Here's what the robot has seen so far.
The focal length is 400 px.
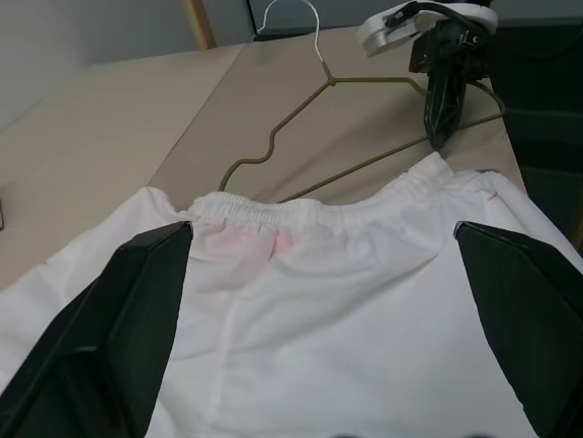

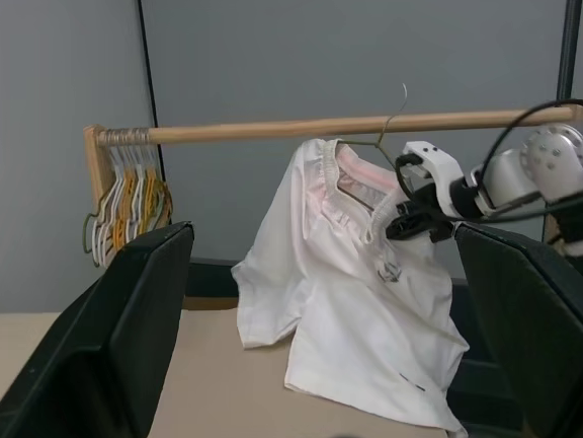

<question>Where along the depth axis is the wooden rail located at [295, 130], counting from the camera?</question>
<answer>About 26.0 inches</answer>
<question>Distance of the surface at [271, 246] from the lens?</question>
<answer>About 24.4 inches</answer>
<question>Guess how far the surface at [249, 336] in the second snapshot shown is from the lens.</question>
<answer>About 23.4 inches</answer>
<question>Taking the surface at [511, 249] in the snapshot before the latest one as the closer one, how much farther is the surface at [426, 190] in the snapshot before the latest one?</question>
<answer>About 9.5 inches</answer>
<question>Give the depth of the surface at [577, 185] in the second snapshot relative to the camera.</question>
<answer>About 13.0 inches</answer>
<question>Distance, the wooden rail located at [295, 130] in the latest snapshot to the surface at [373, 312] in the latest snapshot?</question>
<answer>About 12.5 inches</answer>
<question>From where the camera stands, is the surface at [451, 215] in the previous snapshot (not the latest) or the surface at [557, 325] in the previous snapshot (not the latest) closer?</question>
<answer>The surface at [557, 325] in the previous snapshot (not the latest)</answer>
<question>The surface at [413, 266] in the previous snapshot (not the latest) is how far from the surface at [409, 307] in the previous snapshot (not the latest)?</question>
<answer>About 1.3 inches</answer>
